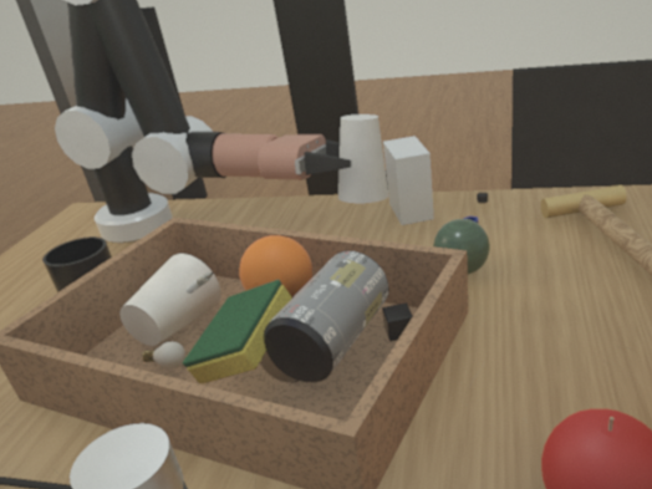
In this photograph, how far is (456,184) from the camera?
9.274 ft

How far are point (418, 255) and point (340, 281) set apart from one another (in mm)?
120

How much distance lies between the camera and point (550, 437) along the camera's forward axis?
380mm

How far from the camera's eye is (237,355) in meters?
0.493

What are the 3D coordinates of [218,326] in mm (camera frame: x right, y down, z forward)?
(-97, 75, 545)

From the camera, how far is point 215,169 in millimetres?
816

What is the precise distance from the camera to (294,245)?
60.1cm

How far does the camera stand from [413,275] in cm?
61.3

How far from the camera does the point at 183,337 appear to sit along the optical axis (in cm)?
65.2

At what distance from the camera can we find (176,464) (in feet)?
0.636

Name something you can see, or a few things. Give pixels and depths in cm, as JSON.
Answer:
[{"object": "sponge", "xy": [237, 334], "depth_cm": 50.9}, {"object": "bulb", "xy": [166, 355], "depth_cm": 59.0}, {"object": "can", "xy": [326, 317], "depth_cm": 47.7}, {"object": "cup", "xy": [169, 300], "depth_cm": 61.9}]

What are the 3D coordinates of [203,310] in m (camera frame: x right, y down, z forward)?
(-0.133, 0.073, 0.657)
